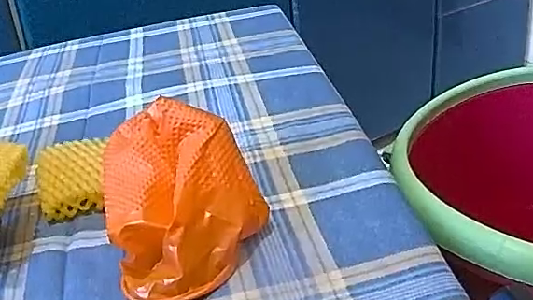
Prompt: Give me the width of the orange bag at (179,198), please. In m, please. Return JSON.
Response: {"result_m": 0.077}

